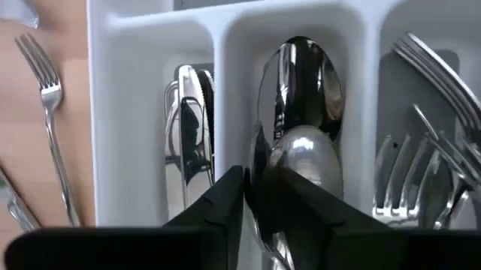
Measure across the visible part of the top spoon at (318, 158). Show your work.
True size ≈ 3.1 cm
Endpoints: (279, 140), (340, 169)
Apparent size = sqrt((340 - 279)^2 + (169 - 140)^2) = 68 px
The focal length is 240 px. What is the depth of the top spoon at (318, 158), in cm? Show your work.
Depth = focal length * true size / apparent size = 240 * 3.1 / 68 = 10.9 cm
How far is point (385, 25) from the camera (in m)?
0.089
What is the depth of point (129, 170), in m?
0.130
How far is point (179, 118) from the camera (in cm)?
14.1
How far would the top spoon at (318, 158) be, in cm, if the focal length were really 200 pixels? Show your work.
Depth = focal length * true size / apparent size = 200 * 3.1 / 68 = 9.1 cm
